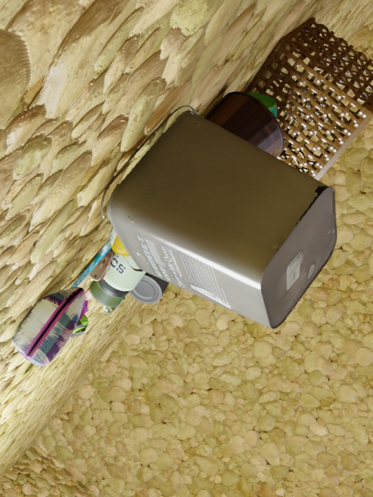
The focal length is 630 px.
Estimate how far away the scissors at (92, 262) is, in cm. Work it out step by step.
Opposite edges: (110, 243), (73, 287)
Real span across the view ~ 9.6 cm
Apparent span = sqrt((110 - 73)**2 + (287 - 243)**2) = 57 px
Depth = focal length * real span / apparent span = 630 * 9.6 / 57 = 106.1 cm
